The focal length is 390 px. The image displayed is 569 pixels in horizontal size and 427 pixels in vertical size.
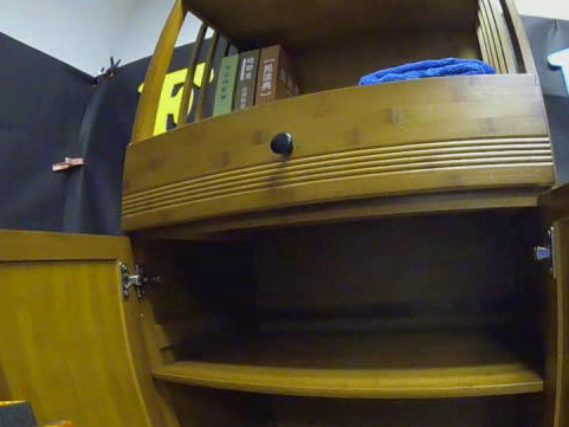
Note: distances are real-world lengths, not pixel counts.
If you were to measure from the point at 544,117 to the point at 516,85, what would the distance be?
5.2 centimetres

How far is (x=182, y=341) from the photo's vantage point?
0.598 meters

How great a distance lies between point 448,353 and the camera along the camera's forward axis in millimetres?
469

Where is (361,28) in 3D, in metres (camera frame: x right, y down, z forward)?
(0.138, -0.502, 0.798)

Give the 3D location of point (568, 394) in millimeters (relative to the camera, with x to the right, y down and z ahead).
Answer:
(250, 186, 235)

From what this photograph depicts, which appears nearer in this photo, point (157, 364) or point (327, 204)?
point (327, 204)

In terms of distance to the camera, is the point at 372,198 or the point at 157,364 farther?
the point at 157,364

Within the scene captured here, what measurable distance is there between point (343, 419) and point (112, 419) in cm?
55.3

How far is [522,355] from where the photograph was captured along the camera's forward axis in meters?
0.391

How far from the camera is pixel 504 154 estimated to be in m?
0.329

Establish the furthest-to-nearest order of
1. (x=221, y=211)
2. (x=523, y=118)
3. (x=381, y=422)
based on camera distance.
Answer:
(x=381, y=422) → (x=221, y=211) → (x=523, y=118)

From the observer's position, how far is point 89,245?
1.474 feet

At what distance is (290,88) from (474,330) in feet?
2.282

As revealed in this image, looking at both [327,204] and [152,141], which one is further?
[152,141]

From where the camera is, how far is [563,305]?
26.6 cm

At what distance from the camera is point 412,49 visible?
0.802 m

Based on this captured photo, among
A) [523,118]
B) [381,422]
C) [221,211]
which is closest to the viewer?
[523,118]

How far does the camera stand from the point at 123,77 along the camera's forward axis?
1.190 m

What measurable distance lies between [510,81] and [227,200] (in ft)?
1.159

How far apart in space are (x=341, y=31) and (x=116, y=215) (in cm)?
82.5

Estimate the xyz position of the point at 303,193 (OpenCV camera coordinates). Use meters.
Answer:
(0.020, -0.024, 0.408)

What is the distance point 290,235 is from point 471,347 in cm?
48.4

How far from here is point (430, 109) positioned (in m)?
0.370
